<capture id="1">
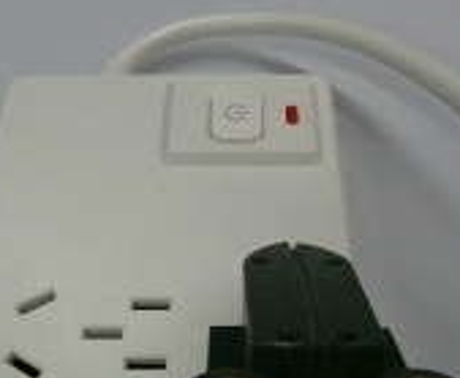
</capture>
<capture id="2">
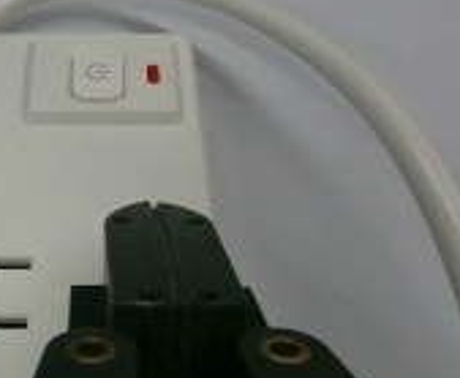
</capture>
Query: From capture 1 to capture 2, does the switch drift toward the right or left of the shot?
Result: Left
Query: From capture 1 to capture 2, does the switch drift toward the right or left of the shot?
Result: Left
